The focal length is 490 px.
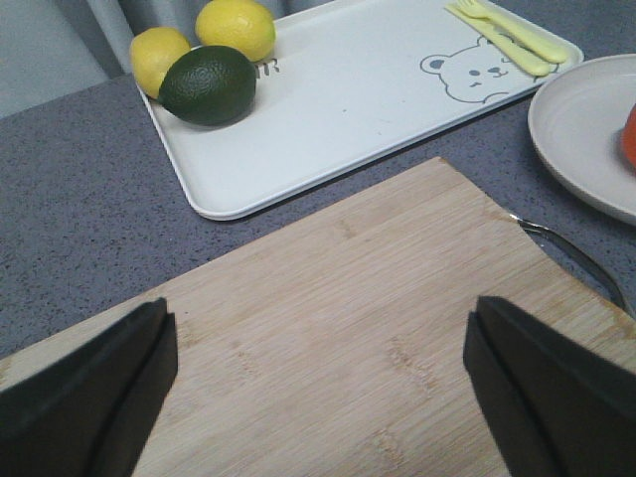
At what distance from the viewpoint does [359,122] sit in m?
0.428

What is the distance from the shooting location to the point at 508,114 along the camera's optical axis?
0.418 metres

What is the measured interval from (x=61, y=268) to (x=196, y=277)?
11.3 centimetres

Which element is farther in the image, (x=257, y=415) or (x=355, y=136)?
(x=355, y=136)

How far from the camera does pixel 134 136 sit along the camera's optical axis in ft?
1.489

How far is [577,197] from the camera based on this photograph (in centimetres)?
34.9

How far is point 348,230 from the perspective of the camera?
33.0 centimetres

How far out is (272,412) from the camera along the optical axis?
0.829ft

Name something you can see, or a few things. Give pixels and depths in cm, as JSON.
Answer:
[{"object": "cutting board", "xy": [359, 328], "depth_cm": 28.0}, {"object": "tray", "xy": [348, 88], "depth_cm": 46.4}, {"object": "plate", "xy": [587, 129], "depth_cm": 38.9}]

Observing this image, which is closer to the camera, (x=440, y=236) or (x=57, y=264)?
(x=440, y=236)

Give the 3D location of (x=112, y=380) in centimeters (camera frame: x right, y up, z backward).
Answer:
(-3.4, -2.7, -8.3)

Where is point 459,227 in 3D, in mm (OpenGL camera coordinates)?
(92, -6, -321)

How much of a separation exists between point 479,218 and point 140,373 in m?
0.271

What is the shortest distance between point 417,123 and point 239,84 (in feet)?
0.506

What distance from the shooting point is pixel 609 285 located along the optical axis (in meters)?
0.292

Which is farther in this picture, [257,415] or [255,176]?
[255,176]

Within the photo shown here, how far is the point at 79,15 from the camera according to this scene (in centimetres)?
49.1

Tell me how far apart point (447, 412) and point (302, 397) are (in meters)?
0.073
